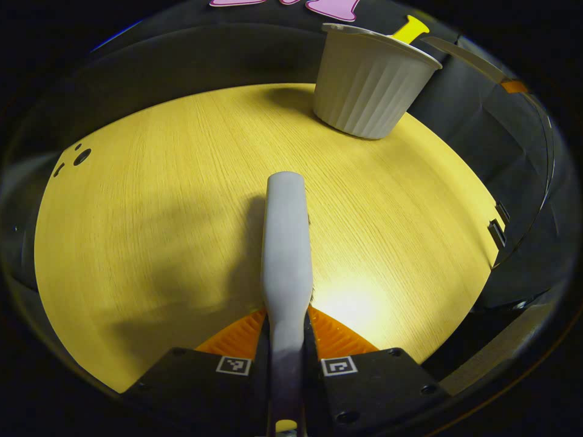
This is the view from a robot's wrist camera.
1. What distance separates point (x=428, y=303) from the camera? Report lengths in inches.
7.1
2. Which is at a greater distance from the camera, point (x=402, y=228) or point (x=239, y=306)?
point (x=402, y=228)
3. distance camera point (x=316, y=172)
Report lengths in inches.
9.5
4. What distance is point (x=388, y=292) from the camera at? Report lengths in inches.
7.0
